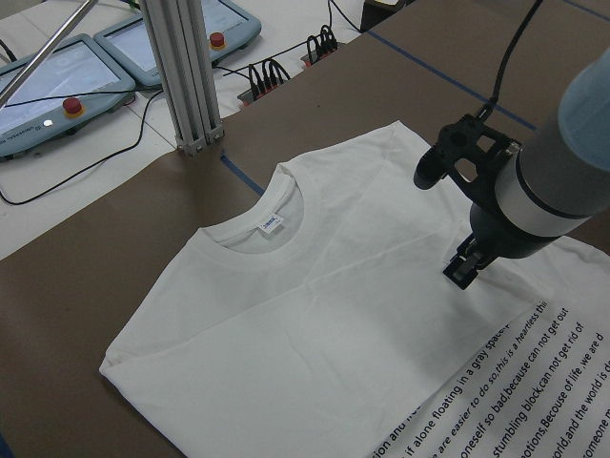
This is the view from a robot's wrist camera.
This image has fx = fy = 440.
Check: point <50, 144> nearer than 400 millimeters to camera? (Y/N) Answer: N
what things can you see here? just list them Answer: white t-shirt, robot arm and gripper, two tablet-like controllers, metal post, cables, blue tape
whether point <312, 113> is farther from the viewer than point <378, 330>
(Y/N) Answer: Y
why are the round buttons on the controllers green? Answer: they're not green, the round buttons are red.
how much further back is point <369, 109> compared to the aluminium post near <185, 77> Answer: 163 millimeters
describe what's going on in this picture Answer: a robot arm with a black gripper is over a white shirt laid on a brown table, with controllers and cables in the background.
